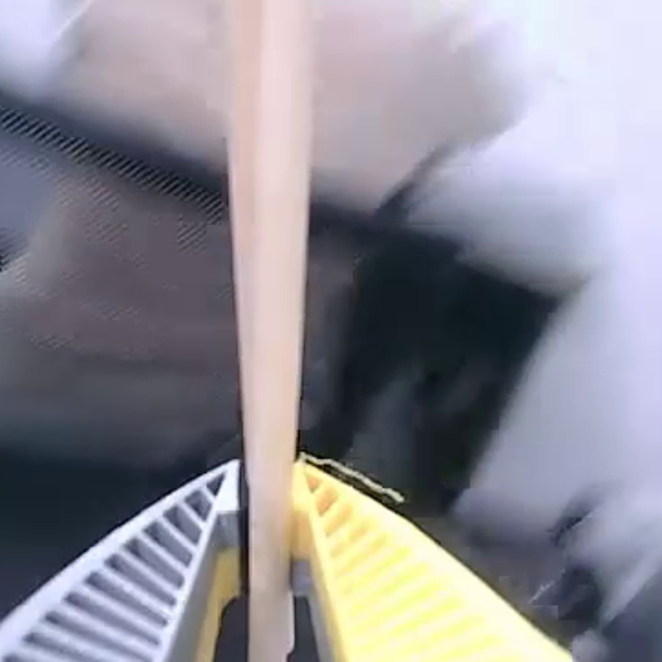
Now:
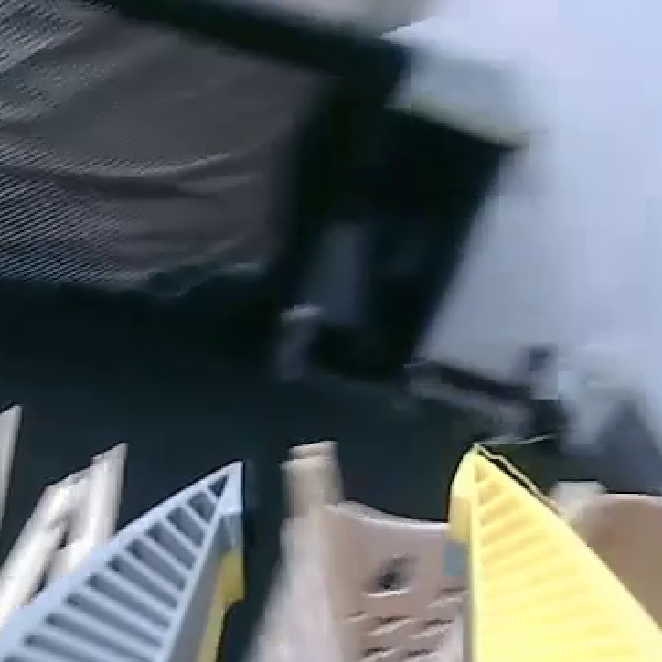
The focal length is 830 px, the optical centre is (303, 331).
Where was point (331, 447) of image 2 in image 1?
hidden
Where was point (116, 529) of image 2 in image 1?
out of view
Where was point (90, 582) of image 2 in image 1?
on the gripper
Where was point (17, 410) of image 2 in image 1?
hidden
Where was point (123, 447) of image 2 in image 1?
hidden
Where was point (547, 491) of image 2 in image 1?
out of view
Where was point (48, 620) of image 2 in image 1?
on the gripper
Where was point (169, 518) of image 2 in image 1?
on the gripper
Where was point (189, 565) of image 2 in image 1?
on the gripper
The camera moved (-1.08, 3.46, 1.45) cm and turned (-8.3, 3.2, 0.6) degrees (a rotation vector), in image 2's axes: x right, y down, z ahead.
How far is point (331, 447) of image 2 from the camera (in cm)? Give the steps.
Same point in image 1: hidden, so can't triangulate
Estimated depth ~ 49.0 cm
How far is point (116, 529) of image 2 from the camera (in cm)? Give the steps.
Same point in image 1: out of view, so can't triangulate
Estimated depth ~ 39.2 cm
